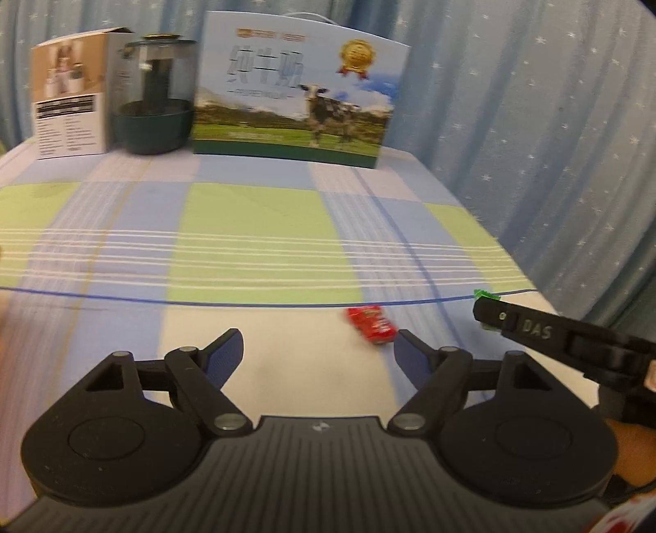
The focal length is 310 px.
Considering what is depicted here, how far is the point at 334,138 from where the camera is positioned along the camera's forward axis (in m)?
0.412

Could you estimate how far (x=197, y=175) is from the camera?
0.334m

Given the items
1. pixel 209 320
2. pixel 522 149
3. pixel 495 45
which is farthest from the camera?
pixel 522 149

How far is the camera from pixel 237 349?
0.128 meters

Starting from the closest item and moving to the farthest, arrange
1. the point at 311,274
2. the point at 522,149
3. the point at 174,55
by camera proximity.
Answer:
the point at 311,274 → the point at 174,55 → the point at 522,149

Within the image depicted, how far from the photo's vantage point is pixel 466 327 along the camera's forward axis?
0.773 ft

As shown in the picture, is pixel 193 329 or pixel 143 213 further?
pixel 143 213

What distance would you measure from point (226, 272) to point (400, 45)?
371mm

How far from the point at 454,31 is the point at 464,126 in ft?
0.701

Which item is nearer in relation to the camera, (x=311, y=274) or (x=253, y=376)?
(x=253, y=376)

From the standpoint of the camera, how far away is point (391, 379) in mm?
187

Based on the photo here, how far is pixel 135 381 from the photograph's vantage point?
0.228ft

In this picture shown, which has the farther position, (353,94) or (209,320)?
(353,94)

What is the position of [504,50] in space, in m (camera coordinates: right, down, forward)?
(0.387, -0.440, 0.442)

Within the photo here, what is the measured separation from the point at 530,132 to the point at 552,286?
534 millimetres

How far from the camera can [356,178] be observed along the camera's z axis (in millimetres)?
410

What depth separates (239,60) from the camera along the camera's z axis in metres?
0.316

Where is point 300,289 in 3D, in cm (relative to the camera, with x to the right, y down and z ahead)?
(-1.5, 2.3, 23.3)

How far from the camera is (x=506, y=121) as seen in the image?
1.778ft

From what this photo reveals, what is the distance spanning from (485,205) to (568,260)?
0.399 meters

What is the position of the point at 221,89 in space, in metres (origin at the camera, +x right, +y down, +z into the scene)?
(-0.127, -0.218, 0.335)

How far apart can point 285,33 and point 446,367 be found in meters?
0.394

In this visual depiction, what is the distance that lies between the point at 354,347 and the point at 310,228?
13.5 cm
